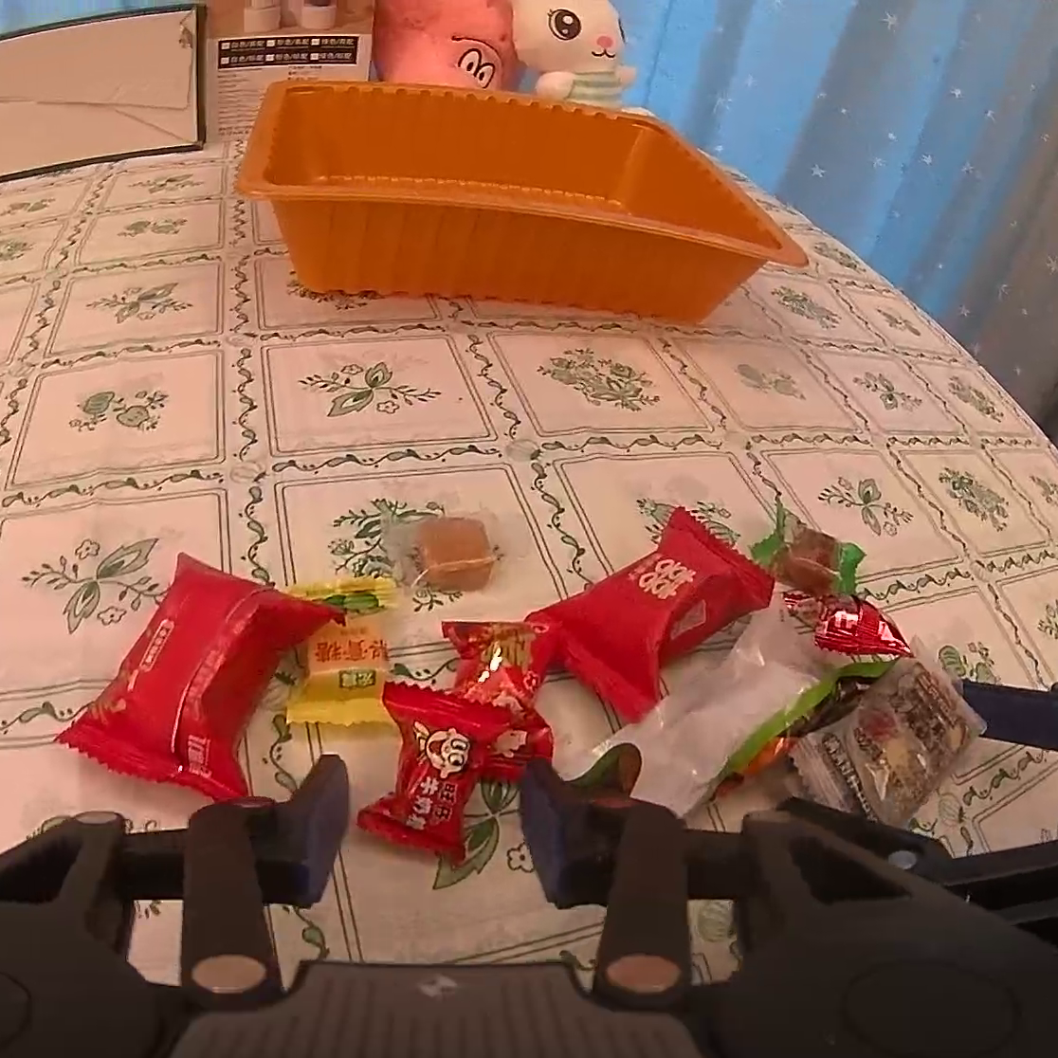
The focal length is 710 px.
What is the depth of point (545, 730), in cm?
17.6
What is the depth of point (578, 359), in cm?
30.6
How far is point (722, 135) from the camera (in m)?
0.73
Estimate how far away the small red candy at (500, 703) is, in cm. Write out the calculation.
Physical size ≈ 4.2 cm
Edge pixels: (500, 622), (500, 779)
Apparent size = 779 - 622 = 157 px
Distance from the camera = focal length · physical size / apparent size = 710 · 4.2 / 157 = 19.0 cm
